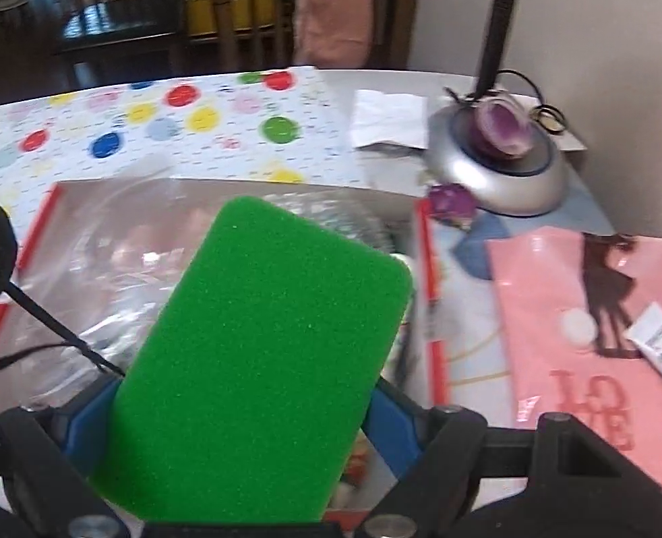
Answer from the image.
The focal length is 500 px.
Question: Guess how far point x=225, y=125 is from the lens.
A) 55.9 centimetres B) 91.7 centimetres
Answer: A

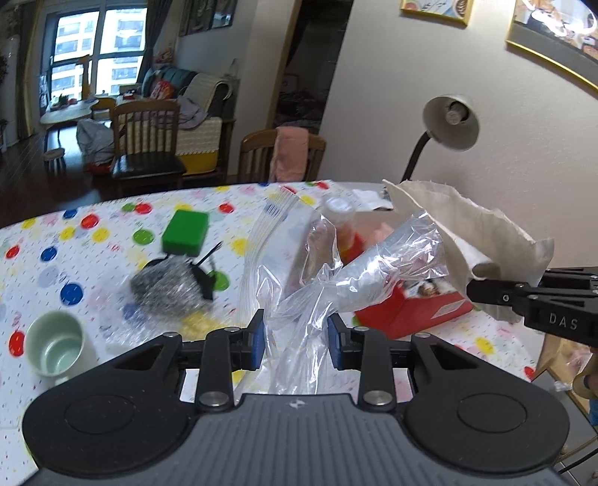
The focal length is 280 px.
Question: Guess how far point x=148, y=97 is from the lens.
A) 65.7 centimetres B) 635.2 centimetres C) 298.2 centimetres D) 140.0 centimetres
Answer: C

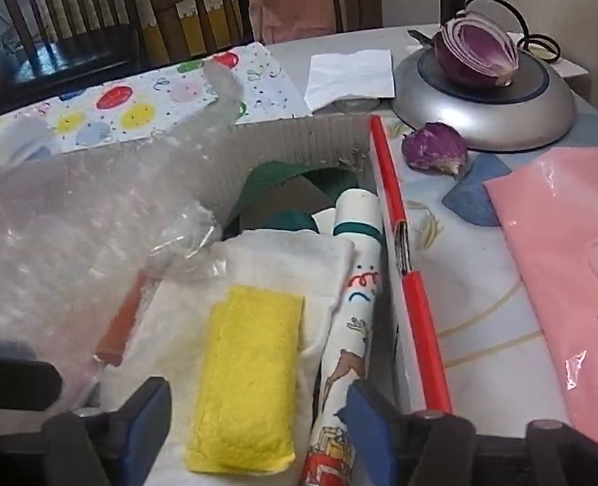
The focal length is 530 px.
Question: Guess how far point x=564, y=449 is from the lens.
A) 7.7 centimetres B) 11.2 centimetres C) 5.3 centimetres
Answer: A

